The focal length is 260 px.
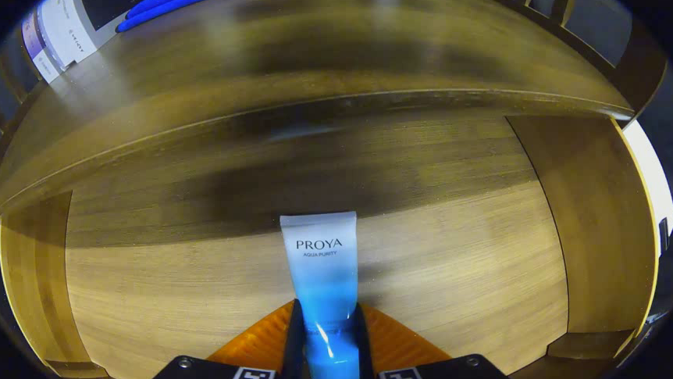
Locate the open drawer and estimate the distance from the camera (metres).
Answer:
[195,281], 0.145 metres

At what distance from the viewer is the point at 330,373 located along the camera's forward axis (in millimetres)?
108

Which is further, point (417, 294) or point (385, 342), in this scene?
point (417, 294)

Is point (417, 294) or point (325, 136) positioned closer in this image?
point (417, 294)

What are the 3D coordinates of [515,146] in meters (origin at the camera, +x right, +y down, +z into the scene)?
(0.168, -0.048, 0.194)

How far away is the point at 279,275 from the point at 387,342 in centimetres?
8.3

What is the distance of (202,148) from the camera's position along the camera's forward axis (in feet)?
0.603

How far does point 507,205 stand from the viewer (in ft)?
0.562

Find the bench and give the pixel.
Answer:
[329, 56]

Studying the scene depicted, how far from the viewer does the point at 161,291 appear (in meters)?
0.139

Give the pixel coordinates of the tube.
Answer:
(325,281)

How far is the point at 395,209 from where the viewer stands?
169 mm

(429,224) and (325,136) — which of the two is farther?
(325,136)

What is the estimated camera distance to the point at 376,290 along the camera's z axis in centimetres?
14.7

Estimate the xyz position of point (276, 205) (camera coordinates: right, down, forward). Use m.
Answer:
(-0.040, 0.012, 0.168)

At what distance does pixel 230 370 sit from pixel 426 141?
20.5 centimetres

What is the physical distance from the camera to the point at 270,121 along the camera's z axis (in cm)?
19.3

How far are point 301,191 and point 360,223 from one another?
4.6 cm

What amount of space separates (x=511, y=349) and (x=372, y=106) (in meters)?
0.259

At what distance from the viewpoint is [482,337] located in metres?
0.131
